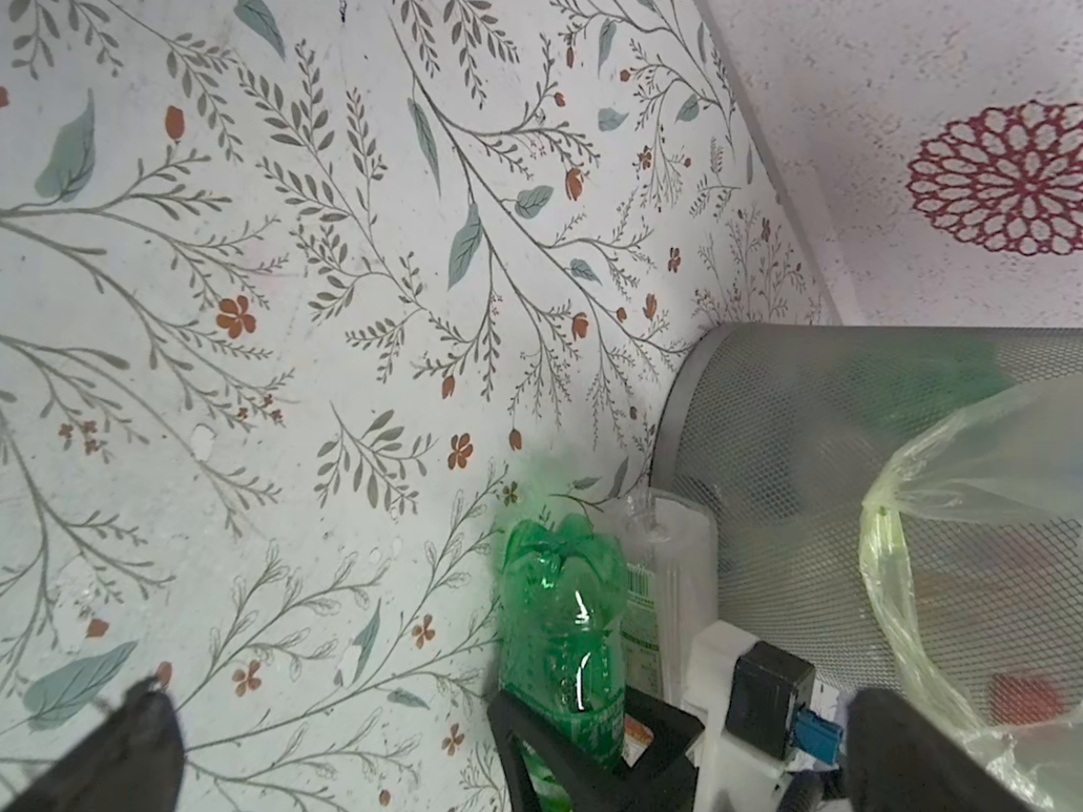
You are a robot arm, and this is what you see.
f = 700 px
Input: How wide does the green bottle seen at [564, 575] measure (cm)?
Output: about 6.1 cm
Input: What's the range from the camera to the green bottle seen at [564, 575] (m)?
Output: about 0.342 m
